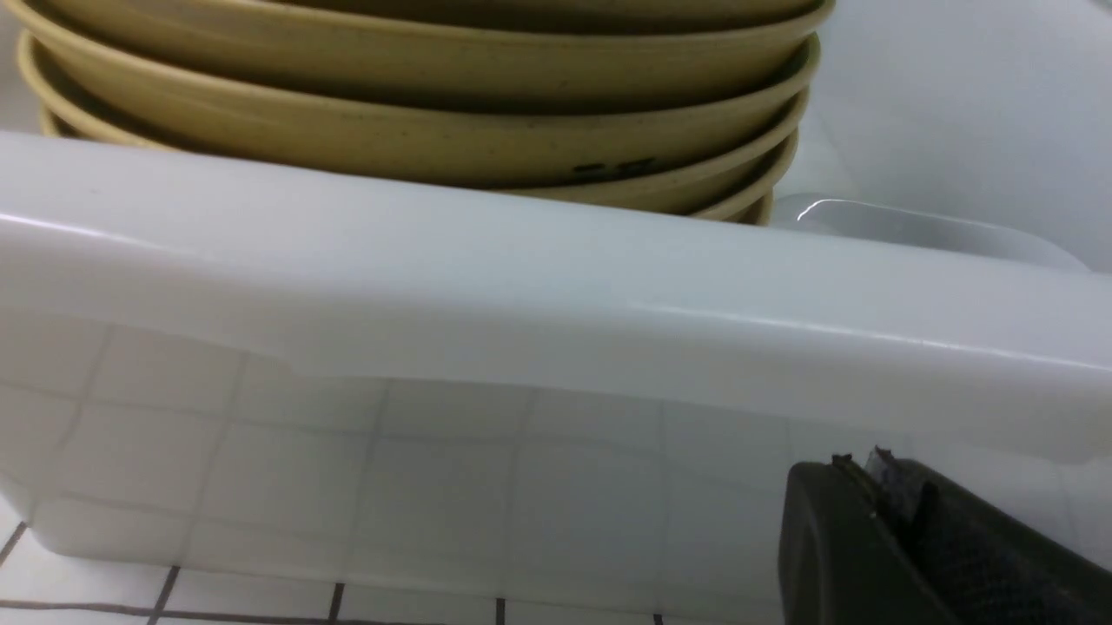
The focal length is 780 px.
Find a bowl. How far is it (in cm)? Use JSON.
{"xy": [345, 55], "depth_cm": 12.0}
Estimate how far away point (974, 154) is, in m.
0.351
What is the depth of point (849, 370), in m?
0.095
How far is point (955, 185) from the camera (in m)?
0.361
